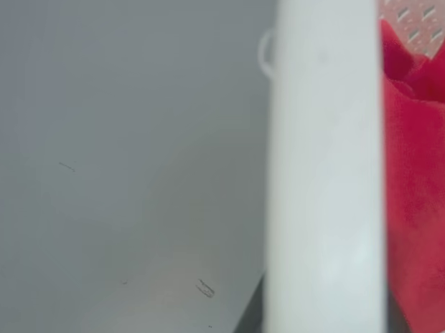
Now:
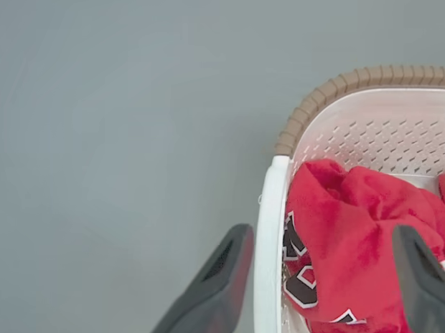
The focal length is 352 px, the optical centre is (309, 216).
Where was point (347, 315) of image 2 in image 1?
moved
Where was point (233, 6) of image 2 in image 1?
out of view
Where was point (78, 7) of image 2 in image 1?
out of view
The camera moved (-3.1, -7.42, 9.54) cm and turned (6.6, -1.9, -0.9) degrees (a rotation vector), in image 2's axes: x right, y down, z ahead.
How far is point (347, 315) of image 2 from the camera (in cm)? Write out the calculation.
Match in image 1: it moved, so can't triangulate
Depth by eye ≈ 23.1 cm
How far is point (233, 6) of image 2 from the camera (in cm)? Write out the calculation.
Match in image 1: out of view, so can't triangulate
Depth by eye ≈ 34.1 cm
